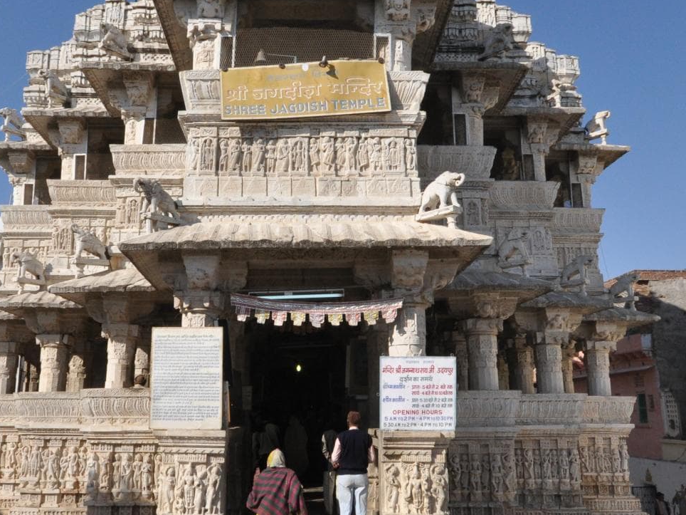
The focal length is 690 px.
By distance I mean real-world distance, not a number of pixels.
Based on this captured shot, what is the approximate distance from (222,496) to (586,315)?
11.2m

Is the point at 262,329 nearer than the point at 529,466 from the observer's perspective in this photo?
No

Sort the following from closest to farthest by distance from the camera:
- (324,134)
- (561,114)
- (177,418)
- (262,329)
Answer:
(177,418) < (324,134) < (262,329) < (561,114)

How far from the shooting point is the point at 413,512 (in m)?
9.33

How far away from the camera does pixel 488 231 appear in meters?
15.9

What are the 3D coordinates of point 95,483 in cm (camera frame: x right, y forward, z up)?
(-421, 1134, -382)

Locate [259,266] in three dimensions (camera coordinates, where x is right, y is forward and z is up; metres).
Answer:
(-1.26, 10.18, -0.13)

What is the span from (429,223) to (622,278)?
31.1 feet

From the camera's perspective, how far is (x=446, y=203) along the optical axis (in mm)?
10055

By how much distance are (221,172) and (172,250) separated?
173 centimetres

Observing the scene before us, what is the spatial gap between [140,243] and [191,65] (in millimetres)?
6236

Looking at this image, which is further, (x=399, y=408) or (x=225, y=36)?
(x=225, y=36)

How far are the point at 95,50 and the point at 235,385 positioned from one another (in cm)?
1062

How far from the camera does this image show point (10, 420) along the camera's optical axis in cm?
1305

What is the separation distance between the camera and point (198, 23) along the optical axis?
38.0ft

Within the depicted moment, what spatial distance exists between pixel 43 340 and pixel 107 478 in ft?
17.5

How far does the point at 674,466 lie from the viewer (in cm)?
2516

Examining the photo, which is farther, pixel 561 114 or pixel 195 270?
pixel 561 114

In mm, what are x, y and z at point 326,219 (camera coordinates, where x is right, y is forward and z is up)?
(-259, 10327, 560)

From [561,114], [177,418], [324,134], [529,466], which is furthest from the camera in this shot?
[561,114]

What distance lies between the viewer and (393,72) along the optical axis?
36.7 ft

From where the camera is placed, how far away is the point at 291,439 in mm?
14654

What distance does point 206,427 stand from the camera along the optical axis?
355 inches
